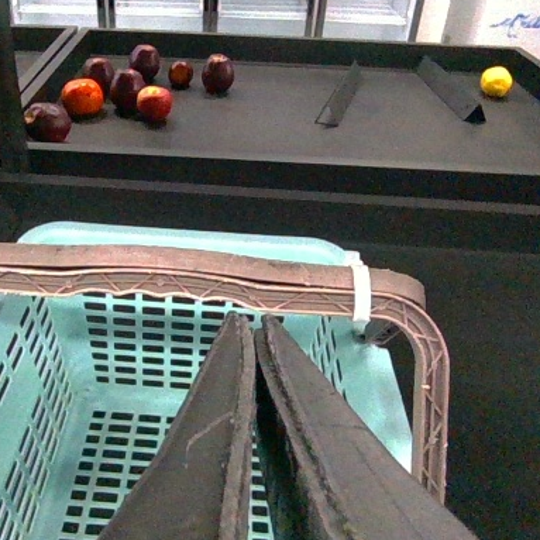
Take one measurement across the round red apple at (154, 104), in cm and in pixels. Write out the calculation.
True span ≈ 7.5 cm
Endpoints: (154, 86), (154, 121)
Span in the image = 121 - 86 = 35 px
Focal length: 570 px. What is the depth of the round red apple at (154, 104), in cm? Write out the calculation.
Depth = focal length × true span / span in the image = 570 × 7.5 / 35 = 122.1 cm
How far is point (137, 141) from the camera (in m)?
1.12
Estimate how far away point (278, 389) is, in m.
0.08
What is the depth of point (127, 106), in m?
1.24
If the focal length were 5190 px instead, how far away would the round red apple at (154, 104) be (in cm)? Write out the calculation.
Depth = focal length × true span / span in the image = 5190 × 7.5 / 35 = 1112.1 cm
